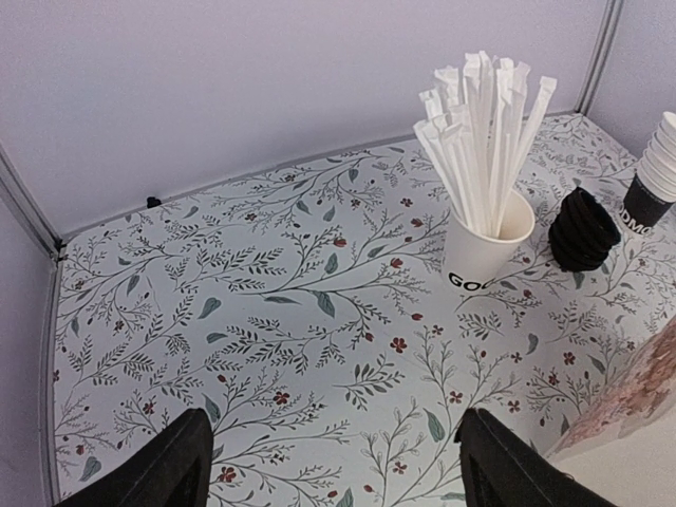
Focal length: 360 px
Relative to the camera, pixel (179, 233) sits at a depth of 458 millimetres.
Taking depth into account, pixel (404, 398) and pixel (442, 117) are 249 millimetres apart.
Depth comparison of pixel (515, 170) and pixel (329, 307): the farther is pixel (329, 307).
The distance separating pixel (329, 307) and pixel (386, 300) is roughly 63 millimetres.
